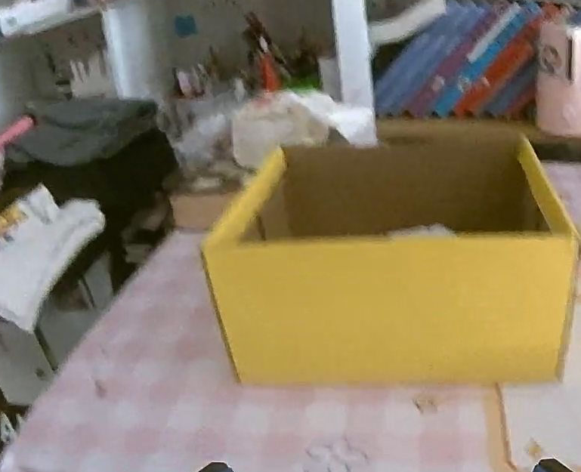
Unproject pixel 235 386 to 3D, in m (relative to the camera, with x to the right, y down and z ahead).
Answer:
(-0.044, 0.113, 0.419)

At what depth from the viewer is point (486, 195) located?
0.519 meters

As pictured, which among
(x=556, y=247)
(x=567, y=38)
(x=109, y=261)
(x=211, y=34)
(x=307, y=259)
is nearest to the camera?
(x=556, y=247)

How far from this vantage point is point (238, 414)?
1.281 ft

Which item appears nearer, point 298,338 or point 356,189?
point 298,338

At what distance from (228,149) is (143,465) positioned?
52.1cm

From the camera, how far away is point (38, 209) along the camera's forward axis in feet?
2.519

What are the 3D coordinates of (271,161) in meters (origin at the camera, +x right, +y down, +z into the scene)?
(-0.018, -0.068, 0.514)

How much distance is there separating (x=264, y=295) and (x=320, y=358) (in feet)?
0.202

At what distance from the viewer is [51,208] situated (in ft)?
2.517

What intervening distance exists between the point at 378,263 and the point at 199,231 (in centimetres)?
38.6

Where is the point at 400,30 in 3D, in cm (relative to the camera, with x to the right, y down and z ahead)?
(14.8, -30.5, 77.9)

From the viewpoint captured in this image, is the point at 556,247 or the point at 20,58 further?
the point at 20,58

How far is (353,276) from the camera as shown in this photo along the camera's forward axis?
1.155ft

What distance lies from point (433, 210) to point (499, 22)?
0.419m

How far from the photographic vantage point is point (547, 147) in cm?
83.7

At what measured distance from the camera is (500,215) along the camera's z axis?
1.720 feet

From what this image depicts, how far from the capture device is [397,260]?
0.340 meters

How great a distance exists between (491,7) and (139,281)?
62.7 centimetres

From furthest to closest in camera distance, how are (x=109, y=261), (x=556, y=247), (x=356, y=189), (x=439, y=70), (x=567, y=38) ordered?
(x=109, y=261) → (x=439, y=70) → (x=567, y=38) → (x=356, y=189) → (x=556, y=247)

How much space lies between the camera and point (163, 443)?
14.74 inches

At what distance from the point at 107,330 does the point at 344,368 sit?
0.842ft

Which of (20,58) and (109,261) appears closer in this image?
(109,261)
